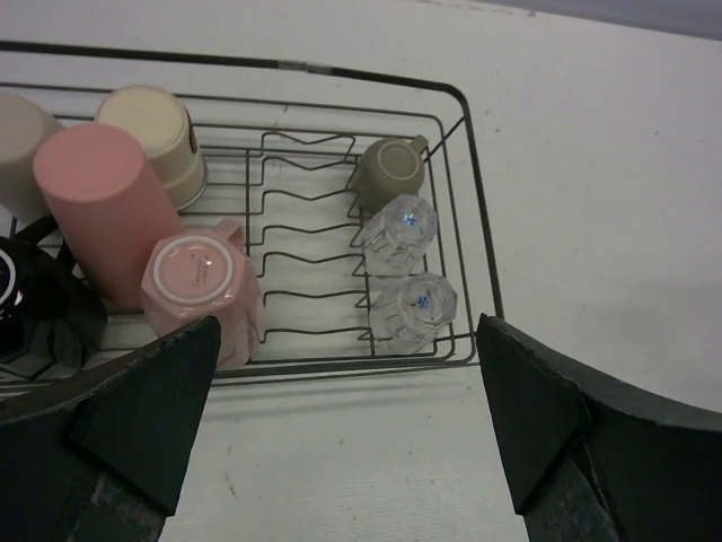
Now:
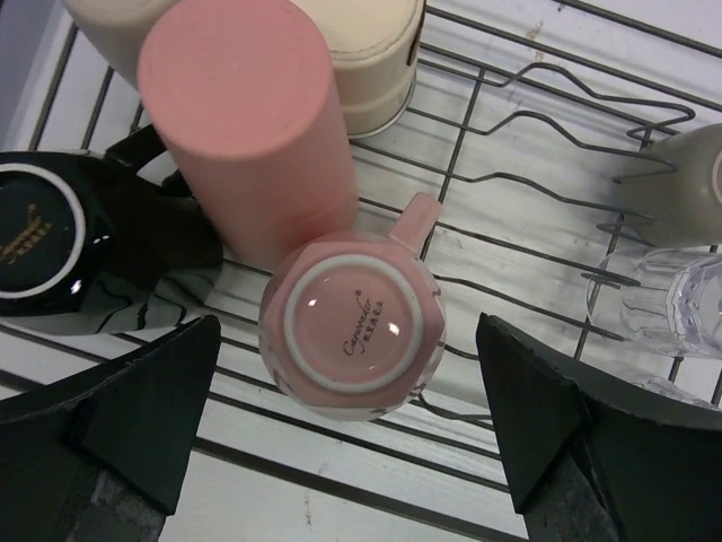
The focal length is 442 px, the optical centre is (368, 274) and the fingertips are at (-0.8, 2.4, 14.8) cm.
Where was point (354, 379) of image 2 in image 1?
[201, 295]
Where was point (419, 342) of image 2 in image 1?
[232, 270]
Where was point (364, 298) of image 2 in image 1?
[197, 257]
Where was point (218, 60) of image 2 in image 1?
[79, 157]
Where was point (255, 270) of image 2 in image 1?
[132, 319]
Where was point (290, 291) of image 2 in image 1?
[153, 266]
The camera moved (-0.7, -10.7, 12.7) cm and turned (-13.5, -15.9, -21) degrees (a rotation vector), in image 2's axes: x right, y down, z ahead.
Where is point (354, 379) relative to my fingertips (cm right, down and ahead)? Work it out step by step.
Same point in image 1: (201, 295)
Lens distortion: small
Without the rotation = (201, 295) rotated by (13.5, 15.9, 21) degrees = (348, 155)
Parallax in y = 155 - 379 = -224 px
Pixels from centre = 155 - 274 = -119 px
Depth = (focal length × move down - pixels from centre × move ahead) / parallax = (442 × (-10.7) - (-119) × 12.7) / (-224) = (-4729.4 - (-1511.3)) / (-224) = -3218.1 / (-224) = 14.4 cm
Right of the camera = (x - centre x) × depth / focal length = (354 - 368) × 14.4 / 442 = -0.5 cm
Down from the camera = (y - centre y) × depth / focal length = (379 - 274) × 14.4 / 442 = 3.4 cm
From the fingertips = (right, down, depth) - fingertips = (-0.5, 3.4, 14.4) - (-0.8, 2.4, 14.8) = (0.3, 1.0, -0.4) cm
Would the fingertips close on that exact spot? yes
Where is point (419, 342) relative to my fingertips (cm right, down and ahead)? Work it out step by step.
Same point in image 1: (232, 270)
Lens distortion: small
Without the rotation = (232, 270) rotated by (13.5, 15.9, 21) degrees = (383, 141)
Parallax in y = 141 - 342 = -201 px
Pixels from centre = 141 - 274 = -133 px
Depth = (focal length × move down - pixels from centre × move ahead) / parallax = (442 × (-10.7) - (-133) × 12.7) / (-201) = (-4729.4 - (-1689.1)) / (-201) = -3040.3 / (-201) = 15.1 cm
Right of the camera = (x - centre x) × depth / focal length = (419 - 368) × 15.1 / 442 = 1.7 cm
Down from the camera = (y - centre y) × depth / focal length = (342 - 274) × 15.1 / 442 = 2.3 cm
From the fingertips = (right, down, depth) - fingertips = (1.7, 2.3, 15.1) - (-0.8, 2.4, 14.8) = (2.5, -0.1, 0.3) cm
Would the fingertips close on that exact spot? maybe
